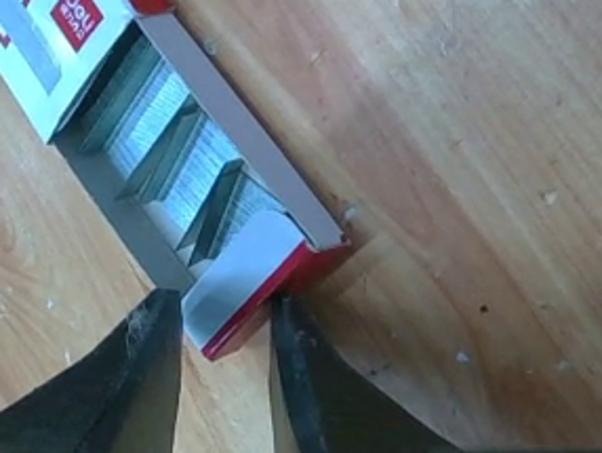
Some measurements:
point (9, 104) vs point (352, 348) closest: point (352, 348)
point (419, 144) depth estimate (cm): 12.7
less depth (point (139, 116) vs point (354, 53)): point (354, 53)
